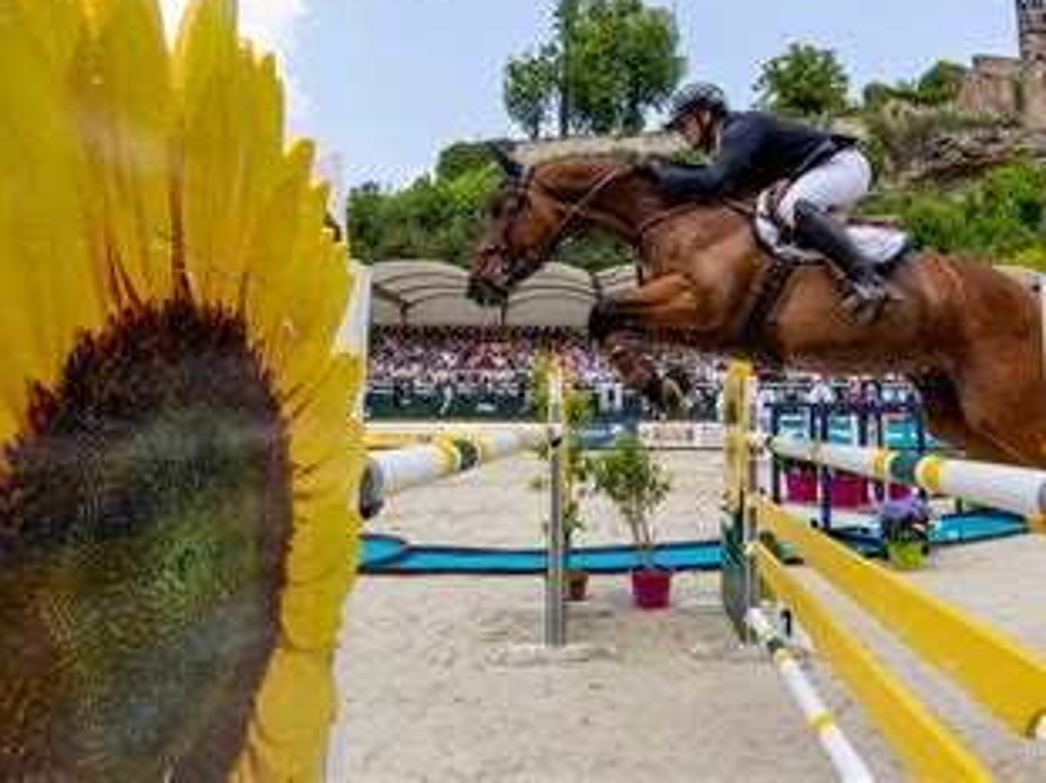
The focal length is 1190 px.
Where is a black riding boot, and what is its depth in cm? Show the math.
Position in the image: (849, 263)
Edges: (798, 203), (882, 314)
Size in pixels = sqrt((882 - 798)**2 + (314 - 203)**2) = 139 px
Actual size ~ 47.9 cm
Depth = focal length * actual size / size in pixels = 1190 * 47.9 / 139 = 410.1 cm
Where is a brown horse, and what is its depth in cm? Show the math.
Position in the image: (802, 324)
Edges: (492, 210), (1044, 391)
Size in pixels = sqrt((1044 - 492)**2 + (391 - 210)**2) = 581 px
Actual size ~ 209.9 cm
Depth = focal length * actual size / size in pixels = 1190 * 209.9 / 581 = 429.9 cm
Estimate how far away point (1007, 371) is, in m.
4.225
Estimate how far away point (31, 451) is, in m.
1.417
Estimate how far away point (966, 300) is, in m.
4.263
